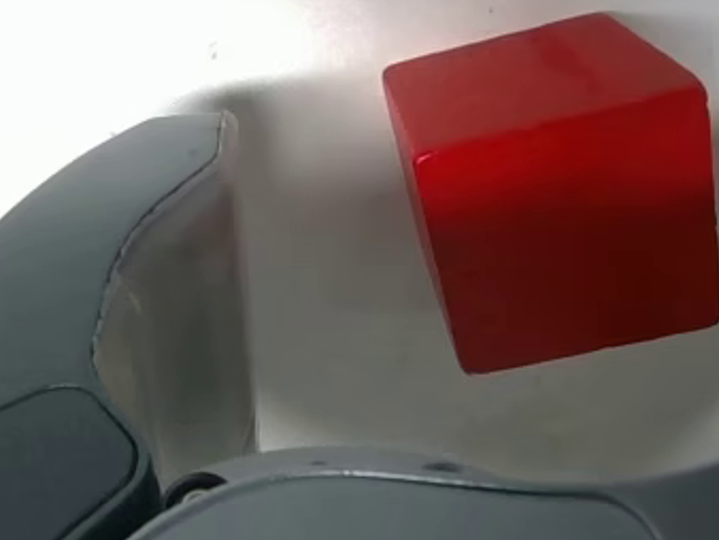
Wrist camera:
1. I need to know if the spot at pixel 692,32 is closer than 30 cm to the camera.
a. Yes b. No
a. Yes
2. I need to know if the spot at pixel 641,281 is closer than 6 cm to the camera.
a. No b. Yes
a. No
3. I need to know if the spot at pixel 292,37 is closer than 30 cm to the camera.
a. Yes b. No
a. Yes
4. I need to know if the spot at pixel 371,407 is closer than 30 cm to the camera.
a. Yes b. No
a. Yes
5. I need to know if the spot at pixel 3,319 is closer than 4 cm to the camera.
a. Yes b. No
b. No
